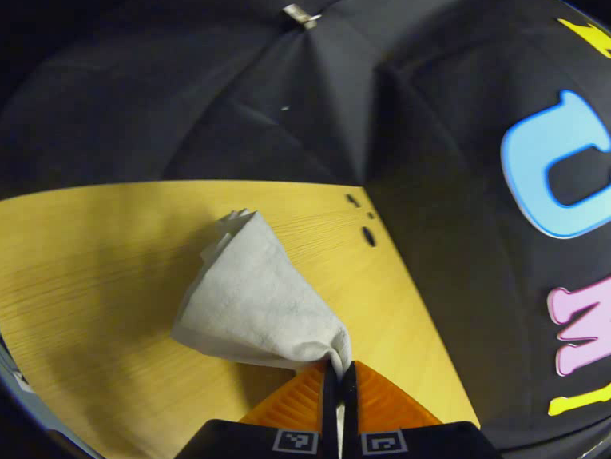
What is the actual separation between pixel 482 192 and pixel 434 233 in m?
0.17

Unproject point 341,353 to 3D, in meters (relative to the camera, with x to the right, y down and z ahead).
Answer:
(0.018, 0.078, 0.127)

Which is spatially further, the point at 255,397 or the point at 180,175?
the point at 180,175

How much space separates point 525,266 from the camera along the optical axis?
39.2 centimetres

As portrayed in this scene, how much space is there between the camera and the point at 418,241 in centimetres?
60.6

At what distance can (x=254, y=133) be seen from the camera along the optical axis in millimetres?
654

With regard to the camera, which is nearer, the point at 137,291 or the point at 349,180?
the point at 137,291

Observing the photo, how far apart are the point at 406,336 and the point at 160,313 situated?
483mm

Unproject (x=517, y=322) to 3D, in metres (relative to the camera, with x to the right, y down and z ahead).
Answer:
(0.501, 0.247, 0.415)

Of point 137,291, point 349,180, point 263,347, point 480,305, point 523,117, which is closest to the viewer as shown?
point 263,347

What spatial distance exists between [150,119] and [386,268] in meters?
0.68

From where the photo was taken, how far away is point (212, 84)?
1.552 ft

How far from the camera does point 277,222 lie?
0.36 meters

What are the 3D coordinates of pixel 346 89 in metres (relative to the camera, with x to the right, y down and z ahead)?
(0.085, -0.400, 0.546)

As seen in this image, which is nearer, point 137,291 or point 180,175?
point 137,291

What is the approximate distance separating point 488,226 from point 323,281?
1.262ft

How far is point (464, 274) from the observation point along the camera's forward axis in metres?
0.52

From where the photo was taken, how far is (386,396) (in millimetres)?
80

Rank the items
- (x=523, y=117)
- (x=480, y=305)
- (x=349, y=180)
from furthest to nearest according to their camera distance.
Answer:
(x=349, y=180), (x=480, y=305), (x=523, y=117)

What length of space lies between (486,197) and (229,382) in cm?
56.8

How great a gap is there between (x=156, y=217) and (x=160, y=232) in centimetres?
1.8

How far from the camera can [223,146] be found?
0.64 meters

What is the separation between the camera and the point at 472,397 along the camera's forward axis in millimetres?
506
